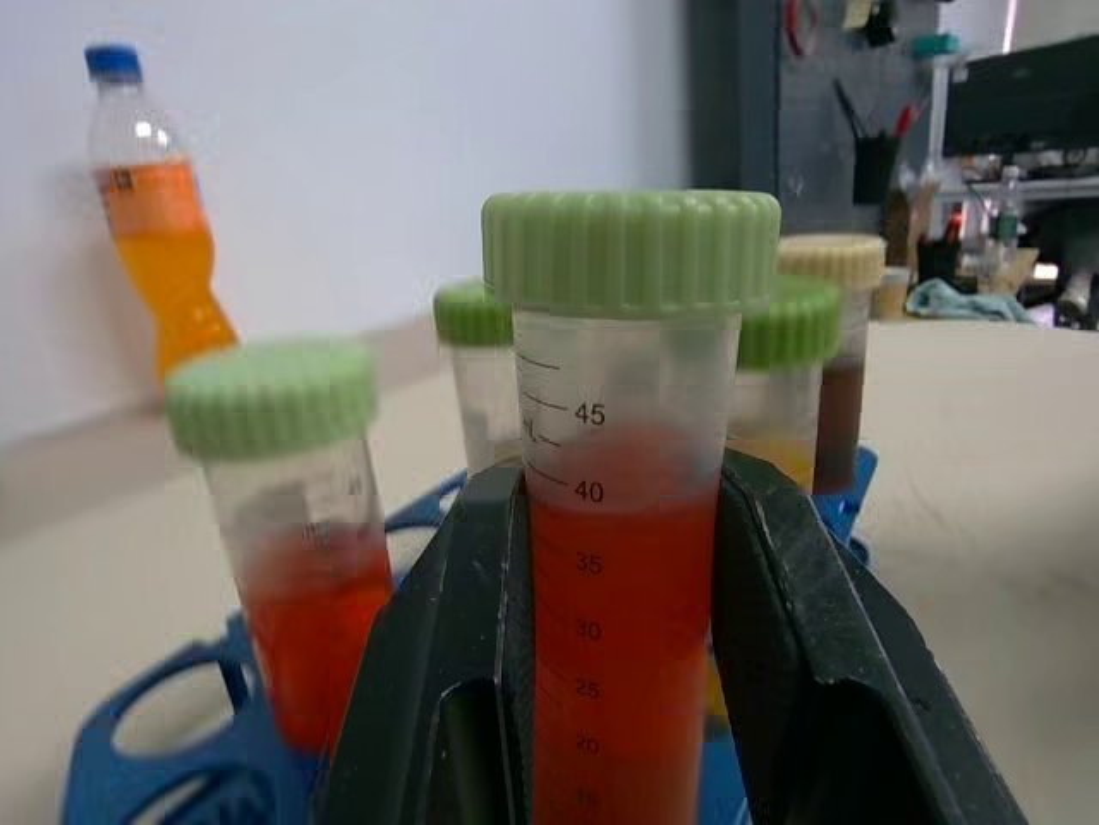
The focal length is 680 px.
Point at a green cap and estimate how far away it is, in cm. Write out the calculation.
Position in the image: (567, 253)
Endpoints: (485, 254), (775, 254)
Size in pixels = 775 − 485 = 290 px
True size ≈ 3.1 cm
Depth = focal length × true size / size in pixels = 680 × 3.1 / 290 = 7.3 cm
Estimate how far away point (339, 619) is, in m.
0.129
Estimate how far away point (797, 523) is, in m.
0.074
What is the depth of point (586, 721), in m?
0.088
